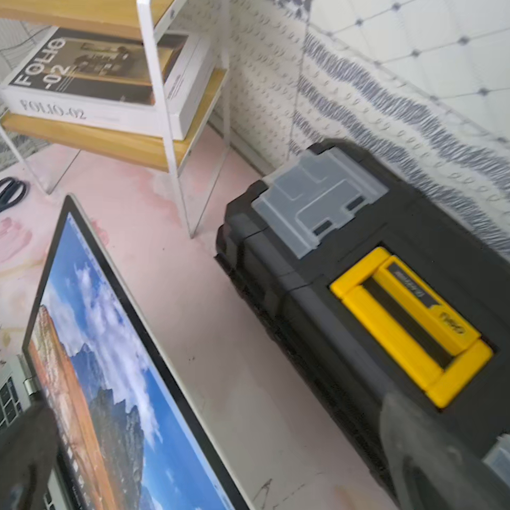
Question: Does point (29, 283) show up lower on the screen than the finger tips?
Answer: no

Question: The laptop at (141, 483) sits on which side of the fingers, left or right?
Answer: left

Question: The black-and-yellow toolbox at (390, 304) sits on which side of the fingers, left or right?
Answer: right

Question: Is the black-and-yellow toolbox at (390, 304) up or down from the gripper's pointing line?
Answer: down

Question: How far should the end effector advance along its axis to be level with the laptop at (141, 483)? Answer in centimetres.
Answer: 7.1cm

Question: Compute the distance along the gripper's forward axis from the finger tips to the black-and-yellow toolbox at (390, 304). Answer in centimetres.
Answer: 19.3cm

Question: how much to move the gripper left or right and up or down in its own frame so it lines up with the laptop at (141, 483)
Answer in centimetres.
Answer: left: 4.9cm; down: 15.8cm

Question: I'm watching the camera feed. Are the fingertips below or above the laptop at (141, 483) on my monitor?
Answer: above

